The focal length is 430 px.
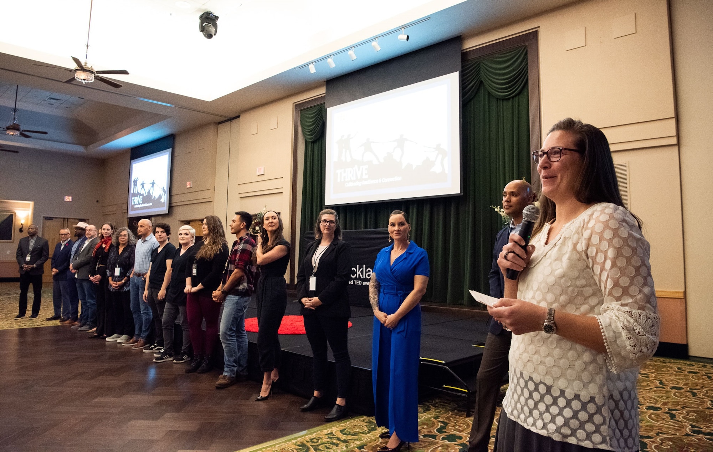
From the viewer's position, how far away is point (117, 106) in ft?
40.9

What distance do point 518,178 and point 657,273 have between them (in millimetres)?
1999

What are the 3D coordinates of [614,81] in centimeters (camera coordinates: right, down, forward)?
(307, -172, 515)

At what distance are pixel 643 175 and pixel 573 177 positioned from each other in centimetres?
479

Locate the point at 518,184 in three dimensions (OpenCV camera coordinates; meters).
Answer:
(0.93, -0.23, 2.47)

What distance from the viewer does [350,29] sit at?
739cm

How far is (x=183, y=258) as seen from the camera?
4477mm

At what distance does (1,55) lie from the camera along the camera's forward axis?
757 centimetres

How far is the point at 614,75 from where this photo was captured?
515 centimetres

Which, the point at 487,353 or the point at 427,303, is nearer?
the point at 487,353

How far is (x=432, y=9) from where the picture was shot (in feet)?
19.4

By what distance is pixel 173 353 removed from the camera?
478cm

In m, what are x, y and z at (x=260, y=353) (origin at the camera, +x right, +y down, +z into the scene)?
(-0.78, 1.03, 3.49)

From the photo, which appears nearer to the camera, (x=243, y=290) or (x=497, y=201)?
(x=243, y=290)

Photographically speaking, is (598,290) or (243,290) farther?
(243,290)

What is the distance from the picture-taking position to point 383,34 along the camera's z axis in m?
6.56

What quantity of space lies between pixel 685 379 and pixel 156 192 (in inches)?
512

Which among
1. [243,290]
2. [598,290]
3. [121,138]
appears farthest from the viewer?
[121,138]

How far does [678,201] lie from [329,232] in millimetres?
3991

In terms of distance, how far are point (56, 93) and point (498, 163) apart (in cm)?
1151

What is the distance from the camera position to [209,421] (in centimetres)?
298

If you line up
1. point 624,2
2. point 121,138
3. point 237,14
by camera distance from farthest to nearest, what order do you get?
point 121,138 → point 237,14 → point 624,2

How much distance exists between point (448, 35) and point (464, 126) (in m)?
1.39
